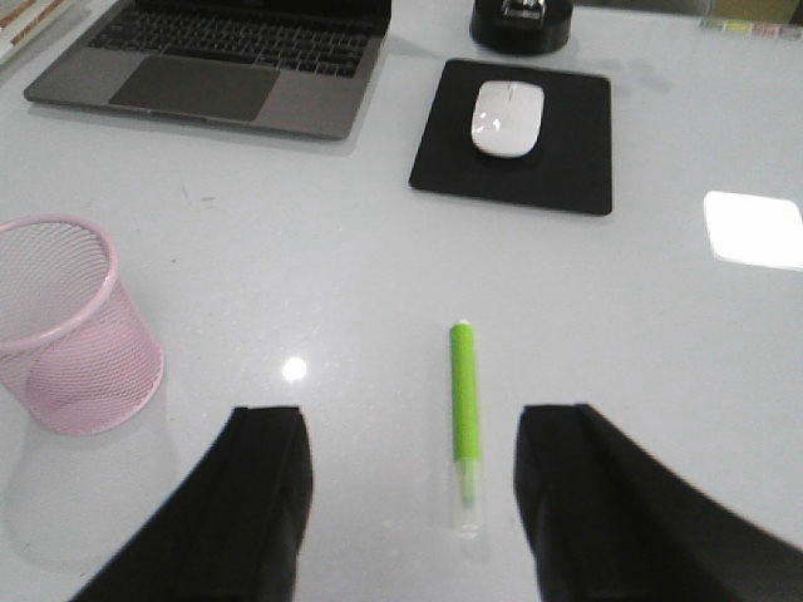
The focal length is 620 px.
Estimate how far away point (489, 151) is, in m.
0.515
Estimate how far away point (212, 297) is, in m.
0.432
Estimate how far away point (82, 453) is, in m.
0.359
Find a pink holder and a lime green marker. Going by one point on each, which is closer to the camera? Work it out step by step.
Pink holder: pixel (82, 360), depth ≈ 31.9 cm
Lime green marker: pixel (461, 335), depth ≈ 39.7 cm
Compare the depths: 31.9 < 39.7
Closer: pink holder
